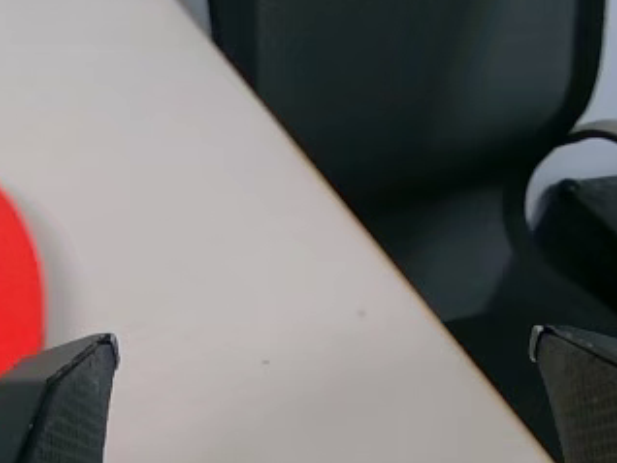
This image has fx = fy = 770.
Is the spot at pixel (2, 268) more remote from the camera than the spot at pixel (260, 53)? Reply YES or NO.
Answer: NO.
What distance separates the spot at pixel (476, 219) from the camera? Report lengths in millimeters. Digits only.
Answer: 901
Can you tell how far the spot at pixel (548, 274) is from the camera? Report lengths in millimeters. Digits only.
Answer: 862
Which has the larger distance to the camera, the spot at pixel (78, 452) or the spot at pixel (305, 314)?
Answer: spot at pixel (305, 314)
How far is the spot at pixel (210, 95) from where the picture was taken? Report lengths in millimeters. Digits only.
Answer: 369
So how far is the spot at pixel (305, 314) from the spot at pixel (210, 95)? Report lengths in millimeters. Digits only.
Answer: 156
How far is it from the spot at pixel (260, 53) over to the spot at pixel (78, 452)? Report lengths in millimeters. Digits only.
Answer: 642
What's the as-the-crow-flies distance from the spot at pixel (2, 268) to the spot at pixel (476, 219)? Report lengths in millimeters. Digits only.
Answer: 719
